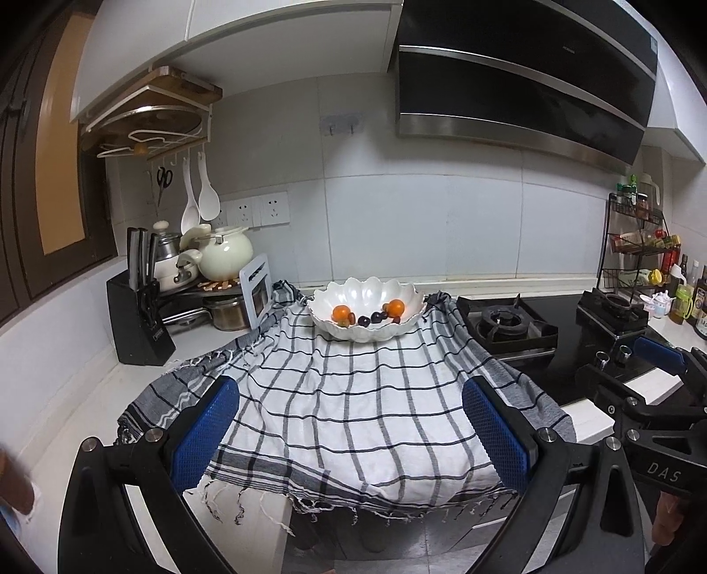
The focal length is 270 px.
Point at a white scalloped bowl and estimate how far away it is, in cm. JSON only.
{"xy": [364, 297], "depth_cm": 75.6}
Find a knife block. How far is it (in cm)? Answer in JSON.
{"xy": [143, 341], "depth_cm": 49.7}
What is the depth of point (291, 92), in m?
0.574
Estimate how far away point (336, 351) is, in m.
0.572
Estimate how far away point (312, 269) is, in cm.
79.4
